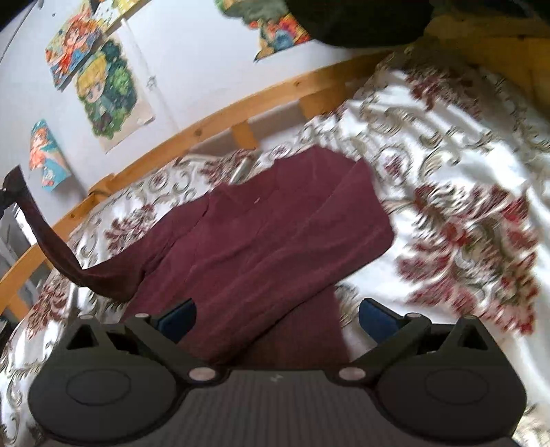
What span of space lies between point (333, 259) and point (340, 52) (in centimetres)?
57.3

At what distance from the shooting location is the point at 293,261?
288mm

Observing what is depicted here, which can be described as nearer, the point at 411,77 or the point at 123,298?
the point at 411,77

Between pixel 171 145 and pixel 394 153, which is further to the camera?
pixel 171 145

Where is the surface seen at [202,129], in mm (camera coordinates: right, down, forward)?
(-199, -289, 611)

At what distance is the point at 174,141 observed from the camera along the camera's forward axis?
0.635m

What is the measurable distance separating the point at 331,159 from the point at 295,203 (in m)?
0.092

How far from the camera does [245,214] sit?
16.47 inches

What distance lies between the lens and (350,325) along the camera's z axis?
19.9 centimetres

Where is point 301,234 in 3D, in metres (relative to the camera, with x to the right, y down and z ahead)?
(0.030, -0.006, 0.318)

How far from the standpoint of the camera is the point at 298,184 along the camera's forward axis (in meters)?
0.399

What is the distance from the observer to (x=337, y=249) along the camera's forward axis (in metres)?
0.266

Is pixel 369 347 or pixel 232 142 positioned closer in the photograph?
pixel 369 347

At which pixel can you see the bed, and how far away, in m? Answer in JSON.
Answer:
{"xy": [464, 144], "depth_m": 0.246}

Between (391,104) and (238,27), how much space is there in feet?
1.551

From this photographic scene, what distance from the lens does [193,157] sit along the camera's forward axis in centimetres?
64.9

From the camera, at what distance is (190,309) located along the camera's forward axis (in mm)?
118

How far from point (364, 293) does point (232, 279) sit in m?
0.172

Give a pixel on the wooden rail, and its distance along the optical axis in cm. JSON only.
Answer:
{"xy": [213, 120], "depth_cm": 59.6}
